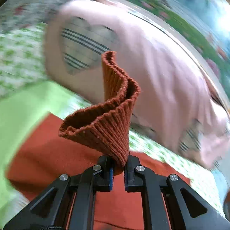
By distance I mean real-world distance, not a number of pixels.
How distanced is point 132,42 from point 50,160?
1.077 feet

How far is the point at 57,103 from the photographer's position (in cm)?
28.2

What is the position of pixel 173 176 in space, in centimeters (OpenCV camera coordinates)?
(4.4, 4.6, 6.3)

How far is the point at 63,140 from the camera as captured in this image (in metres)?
0.22

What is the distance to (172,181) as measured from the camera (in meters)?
0.06

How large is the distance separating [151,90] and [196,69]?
0.21 metres

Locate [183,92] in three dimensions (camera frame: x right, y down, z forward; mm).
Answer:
(226, -78, 305)

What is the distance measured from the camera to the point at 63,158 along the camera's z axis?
0.20 meters

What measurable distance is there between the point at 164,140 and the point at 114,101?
0.42 metres

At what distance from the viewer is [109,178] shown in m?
0.07

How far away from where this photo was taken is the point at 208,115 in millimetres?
311

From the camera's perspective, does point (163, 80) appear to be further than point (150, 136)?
No

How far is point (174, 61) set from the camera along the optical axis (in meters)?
0.25

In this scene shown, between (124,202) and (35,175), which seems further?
(124,202)

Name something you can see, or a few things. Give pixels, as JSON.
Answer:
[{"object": "sleeve cuff", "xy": [101, 113]}]

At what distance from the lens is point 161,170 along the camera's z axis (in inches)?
12.26

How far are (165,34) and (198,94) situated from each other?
240 millimetres

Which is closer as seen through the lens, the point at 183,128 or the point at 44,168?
the point at 44,168
